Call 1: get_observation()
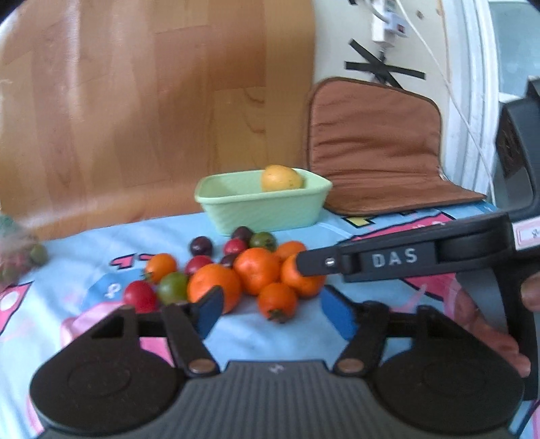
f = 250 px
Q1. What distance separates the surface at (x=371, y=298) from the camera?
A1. Somewhere near 19.5 centimetres.

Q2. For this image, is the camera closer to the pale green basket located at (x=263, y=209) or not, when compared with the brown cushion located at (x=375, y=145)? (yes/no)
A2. Yes

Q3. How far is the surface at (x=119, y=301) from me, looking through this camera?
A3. The camera is 19.6 centimetres from the surface at (x=119, y=301).

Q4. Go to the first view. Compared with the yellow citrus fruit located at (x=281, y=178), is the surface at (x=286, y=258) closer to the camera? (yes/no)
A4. Yes

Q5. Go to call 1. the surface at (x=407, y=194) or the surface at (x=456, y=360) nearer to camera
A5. That's the surface at (x=456, y=360).

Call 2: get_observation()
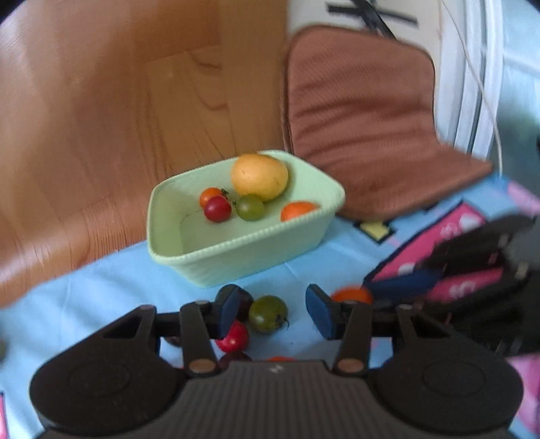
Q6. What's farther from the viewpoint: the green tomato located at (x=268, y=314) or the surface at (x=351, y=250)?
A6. The surface at (x=351, y=250) is deeper.

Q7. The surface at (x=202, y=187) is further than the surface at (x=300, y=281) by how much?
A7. That's about 10.0 centimetres.

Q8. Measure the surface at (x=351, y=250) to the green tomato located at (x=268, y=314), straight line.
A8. It comes to 10.5 centimetres.

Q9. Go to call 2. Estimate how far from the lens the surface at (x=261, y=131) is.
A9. Somewhere near 32.2 centimetres.

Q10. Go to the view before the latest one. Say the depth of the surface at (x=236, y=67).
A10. Close to 33.6 centimetres.

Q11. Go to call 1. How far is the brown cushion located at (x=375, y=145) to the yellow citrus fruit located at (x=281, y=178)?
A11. Best guess: 22.7 centimetres.

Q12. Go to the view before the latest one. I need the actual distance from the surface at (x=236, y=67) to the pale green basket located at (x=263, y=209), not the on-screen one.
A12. They're about 24.6 centimetres apart.

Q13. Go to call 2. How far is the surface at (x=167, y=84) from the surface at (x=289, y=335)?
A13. About 27.4 centimetres apart.

